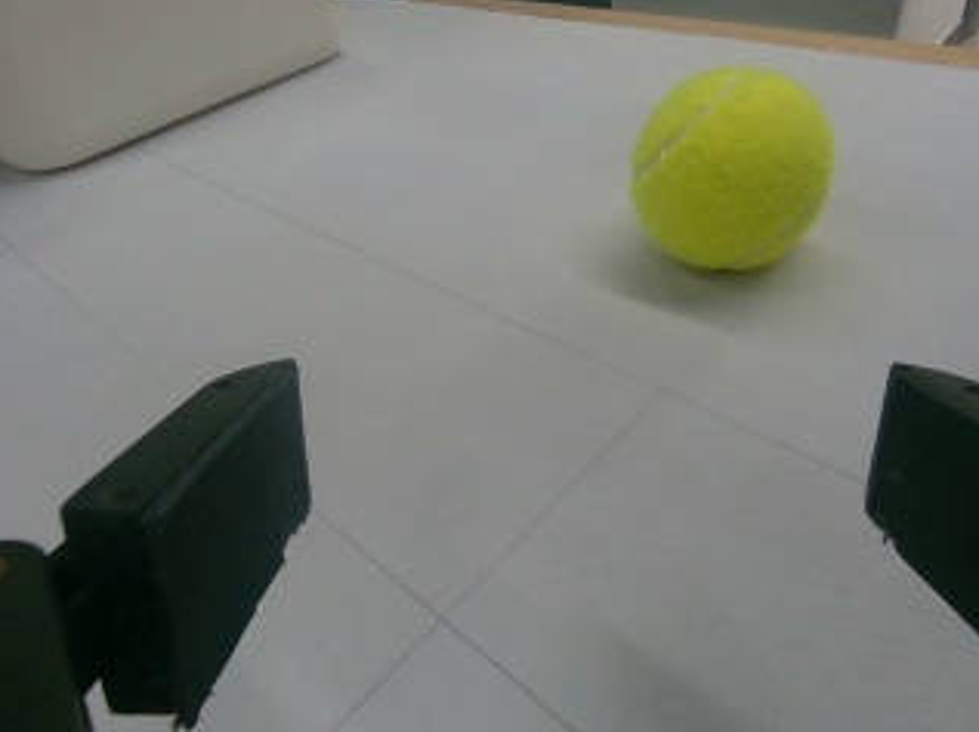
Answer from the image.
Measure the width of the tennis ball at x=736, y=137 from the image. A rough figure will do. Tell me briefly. roughly 6 cm
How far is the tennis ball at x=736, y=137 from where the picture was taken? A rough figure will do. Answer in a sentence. It's about 20 cm away.
